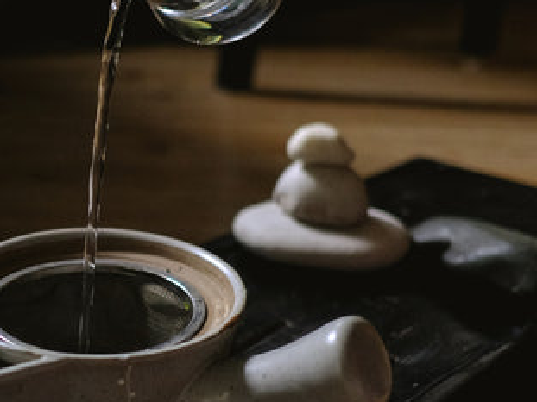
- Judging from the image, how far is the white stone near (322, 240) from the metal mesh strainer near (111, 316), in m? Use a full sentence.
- A string stretched from the white stone near (322, 240) to the metal mesh strainer near (111, 316) would measure 0.145 meters.
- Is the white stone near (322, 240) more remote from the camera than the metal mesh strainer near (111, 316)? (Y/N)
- Y
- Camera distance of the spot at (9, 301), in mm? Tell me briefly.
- The depth of the spot at (9, 301) is 492 millimeters.
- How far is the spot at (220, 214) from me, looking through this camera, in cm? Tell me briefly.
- The spot at (220, 214) sits 77.6 centimeters from the camera.
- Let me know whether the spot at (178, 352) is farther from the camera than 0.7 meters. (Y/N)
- N
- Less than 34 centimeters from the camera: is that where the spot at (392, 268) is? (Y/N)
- N
